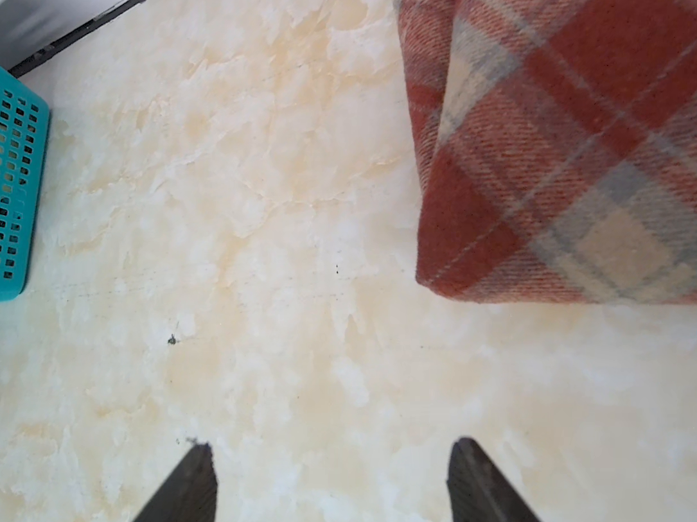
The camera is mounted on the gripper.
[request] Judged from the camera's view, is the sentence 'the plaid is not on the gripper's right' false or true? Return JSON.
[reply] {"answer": "false"}
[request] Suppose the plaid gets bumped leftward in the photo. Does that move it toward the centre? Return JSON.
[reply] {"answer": "yes"}
